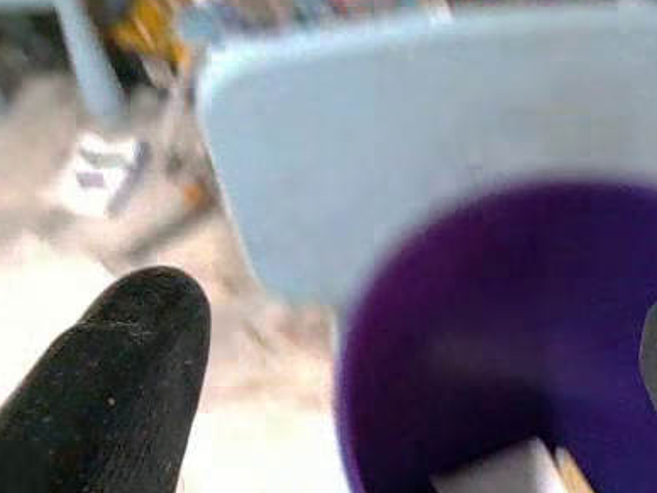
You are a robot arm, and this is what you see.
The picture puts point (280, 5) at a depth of 1.274 metres.
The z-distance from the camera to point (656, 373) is 0.097 metres.
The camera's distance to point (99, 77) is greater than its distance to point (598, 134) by 0.846 metres.
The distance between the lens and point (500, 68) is 0.406 metres.
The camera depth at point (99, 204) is 1.196 metres.
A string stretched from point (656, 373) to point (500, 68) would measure 0.338 metres.
